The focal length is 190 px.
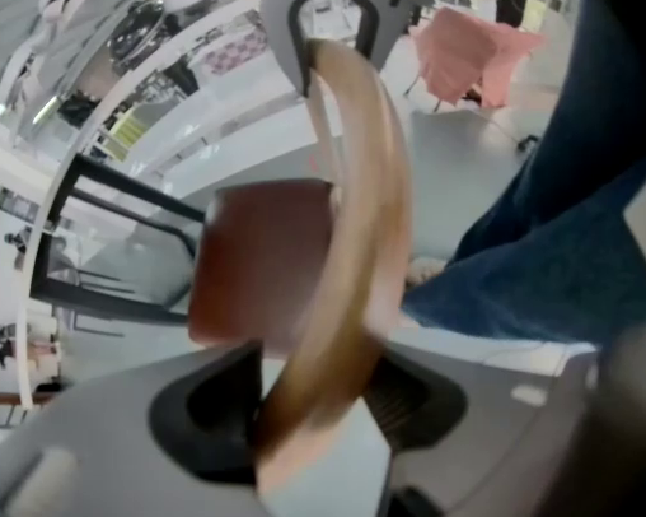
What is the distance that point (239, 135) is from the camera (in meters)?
1.309

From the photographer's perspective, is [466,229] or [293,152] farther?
[293,152]

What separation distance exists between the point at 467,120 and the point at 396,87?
2.691ft

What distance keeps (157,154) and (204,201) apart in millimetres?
417

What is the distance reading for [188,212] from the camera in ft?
1.926

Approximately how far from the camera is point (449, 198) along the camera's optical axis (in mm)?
777

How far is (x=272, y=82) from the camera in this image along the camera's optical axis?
0.657 m

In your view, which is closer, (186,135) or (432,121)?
(186,135)

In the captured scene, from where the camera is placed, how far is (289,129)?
1.205 metres

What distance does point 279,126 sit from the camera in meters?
1.239

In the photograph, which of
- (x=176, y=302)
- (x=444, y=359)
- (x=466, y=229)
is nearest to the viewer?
(x=444, y=359)

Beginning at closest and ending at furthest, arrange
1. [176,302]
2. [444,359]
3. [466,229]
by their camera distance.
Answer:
[444,359]
[466,229]
[176,302]

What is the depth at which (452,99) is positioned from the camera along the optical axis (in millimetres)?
814

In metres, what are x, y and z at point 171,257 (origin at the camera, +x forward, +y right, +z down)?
(0.992, -0.950, 0.009)

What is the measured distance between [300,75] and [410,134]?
109.2 centimetres

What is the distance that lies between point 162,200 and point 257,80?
0.765 m

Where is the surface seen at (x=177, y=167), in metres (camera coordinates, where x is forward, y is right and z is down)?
(1.398, -1.373, -0.853)

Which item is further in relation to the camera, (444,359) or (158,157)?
(158,157)

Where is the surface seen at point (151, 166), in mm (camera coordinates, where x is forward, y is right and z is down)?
(825, -1035, -552)

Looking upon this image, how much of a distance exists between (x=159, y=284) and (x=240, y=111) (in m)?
1.114

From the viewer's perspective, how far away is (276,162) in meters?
0.998

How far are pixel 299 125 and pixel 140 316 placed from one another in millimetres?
1440

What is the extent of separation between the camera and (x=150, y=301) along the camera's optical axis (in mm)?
944
